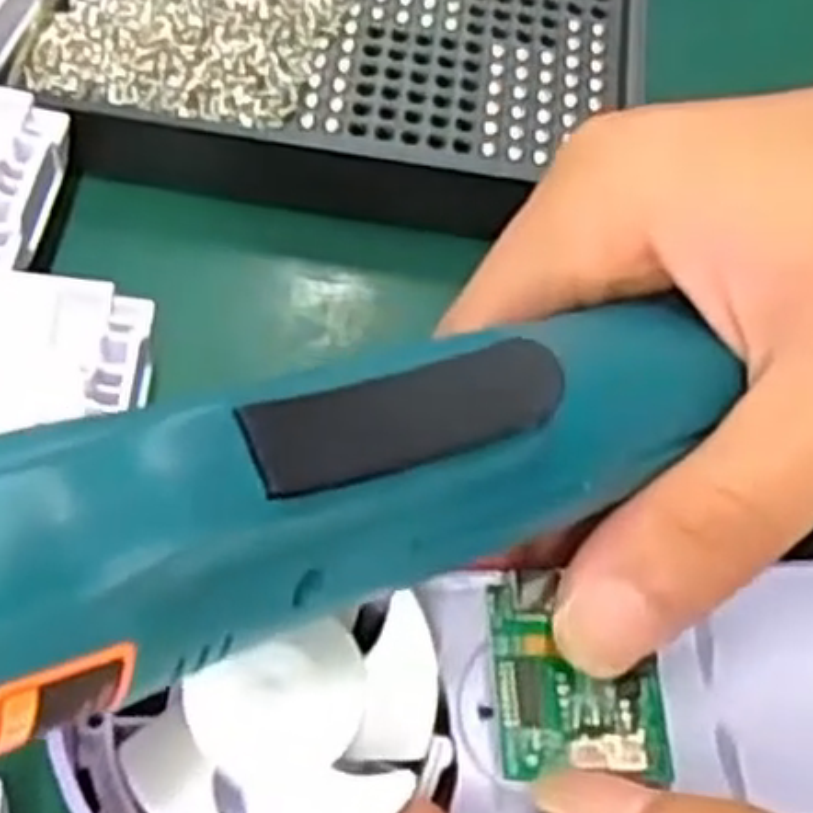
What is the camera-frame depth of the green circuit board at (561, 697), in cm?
19.9
